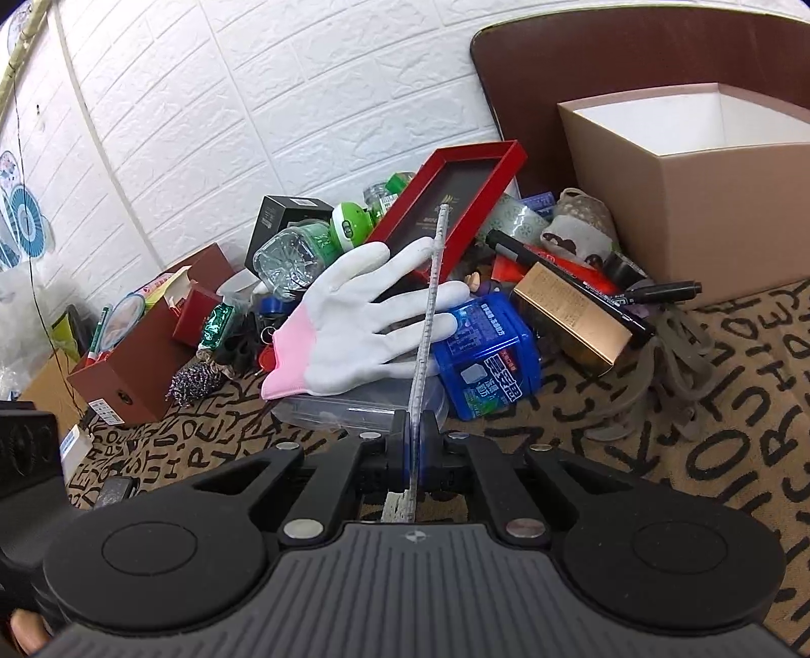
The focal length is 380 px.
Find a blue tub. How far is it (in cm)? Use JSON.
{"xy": [486, 359], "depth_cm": 21.1}
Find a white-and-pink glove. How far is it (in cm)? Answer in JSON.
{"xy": [354, 334], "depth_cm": 25.7}
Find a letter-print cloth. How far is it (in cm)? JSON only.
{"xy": [709, 430], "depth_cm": 15.8}
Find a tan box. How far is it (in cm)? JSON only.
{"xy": [709, 201], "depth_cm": 17.5}
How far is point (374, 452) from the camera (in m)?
0.10
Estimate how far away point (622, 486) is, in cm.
6.7
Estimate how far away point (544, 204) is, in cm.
40.9
